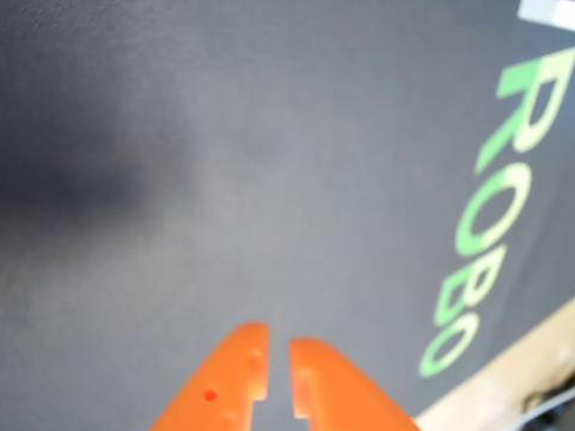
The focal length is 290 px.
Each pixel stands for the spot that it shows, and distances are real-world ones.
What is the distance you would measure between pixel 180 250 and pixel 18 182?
2.52 inches

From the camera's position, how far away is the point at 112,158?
102 mm

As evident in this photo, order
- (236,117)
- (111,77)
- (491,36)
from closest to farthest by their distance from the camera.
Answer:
1. (111,77)
2. (236,117)
3. (491,36)

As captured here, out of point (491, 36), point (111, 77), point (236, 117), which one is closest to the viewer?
point (111, 77)

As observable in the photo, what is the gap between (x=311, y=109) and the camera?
13.7 cm

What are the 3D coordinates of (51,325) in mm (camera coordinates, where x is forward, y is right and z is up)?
(112, -99, -46)

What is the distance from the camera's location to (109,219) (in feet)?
0.357

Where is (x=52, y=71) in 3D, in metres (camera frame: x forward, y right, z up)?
(0.084, -0.074, 0.045)

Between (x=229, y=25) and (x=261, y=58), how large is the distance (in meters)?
0.017

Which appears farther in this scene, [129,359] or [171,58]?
[129,359]

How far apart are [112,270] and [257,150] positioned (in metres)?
0.082

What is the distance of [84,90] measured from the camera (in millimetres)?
90

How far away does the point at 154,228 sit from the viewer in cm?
12.0

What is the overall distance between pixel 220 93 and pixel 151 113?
0.091 ft

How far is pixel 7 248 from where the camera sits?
0.094m

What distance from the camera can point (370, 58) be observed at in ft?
0.482

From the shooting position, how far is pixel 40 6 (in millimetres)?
78

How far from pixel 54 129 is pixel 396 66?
0.515 ft

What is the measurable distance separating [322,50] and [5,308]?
0.169 m

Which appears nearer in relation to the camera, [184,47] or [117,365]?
[184,47]

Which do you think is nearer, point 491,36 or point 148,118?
point 148,118

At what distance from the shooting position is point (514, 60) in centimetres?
20.3

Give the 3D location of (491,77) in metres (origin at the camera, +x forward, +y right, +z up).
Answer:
(0.198, 0.128, 0.088)
